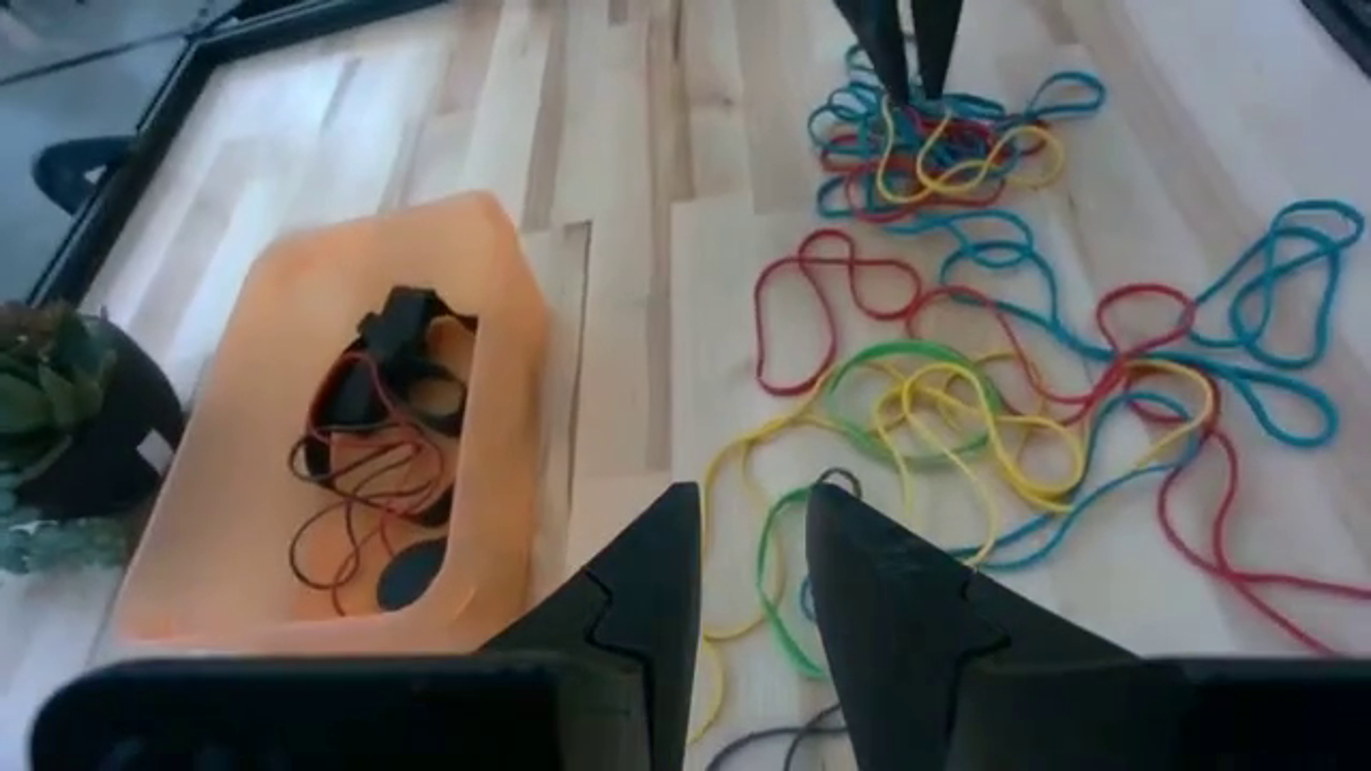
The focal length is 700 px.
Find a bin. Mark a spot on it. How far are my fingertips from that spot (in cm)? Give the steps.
Where the fingertips would meet: at (756, 513), depth ≈ 11.0 cm
Bin: at (234, 365), depth ≈ 29.4 cm
Ahead = object depth - fingertip depth = 29.4 - 11.0 = 18.4 cm
Right of the fingertips ≈ -20.6 cm
Down from the fingertips ≈ -3.1 cm
Distance = √(ahead² + right² + down²) = √(18.4² + (-20.6)² + (-3.1)²) = 27.8 cm
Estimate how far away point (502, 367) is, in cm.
28.0
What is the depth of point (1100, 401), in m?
0.256
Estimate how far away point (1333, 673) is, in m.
0.035
